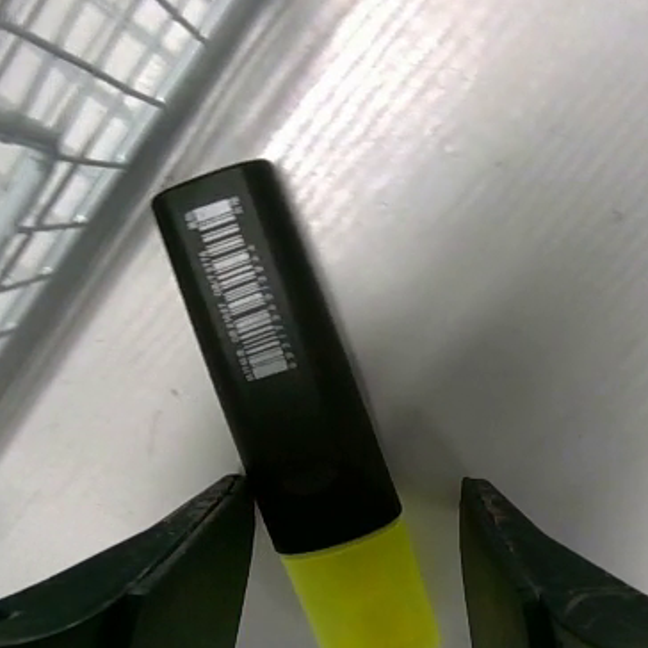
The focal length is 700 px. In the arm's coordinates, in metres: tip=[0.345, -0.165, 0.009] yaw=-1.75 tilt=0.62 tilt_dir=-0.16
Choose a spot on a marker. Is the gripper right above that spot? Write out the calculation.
Marker: at (276, 356)
Going straight down, the gripper lands at: (353, 494)
Error right in the picture ≈ -0.013 m
Error up in the picture ≈ 0.032 m
Picture right, in the arm's axes = (cos(yaw), sin(yaw)) = (cos(-1.75), sin(-1.75)) = (-0.178, -0.984)
Picture up, in the arm's axes = (-sin(yaw), cos(yaw)) = (0.984, -0.178)
Move = error right * picture right + error up * picture up = -0.013 * (-0.178, -0.984) + 0.032 * (0.984, -0.178) = (0.034, 0.007) m
Goal = tip + move = (0.345, -0.165) + (0.034, 0.007) = (0.379, -0.158) m
Distance to move = sqrt(0.034^2 + 0.007^2) = 0.035 m
Lined up (within 0.02 m)? 0.035 >= 0.02, so no
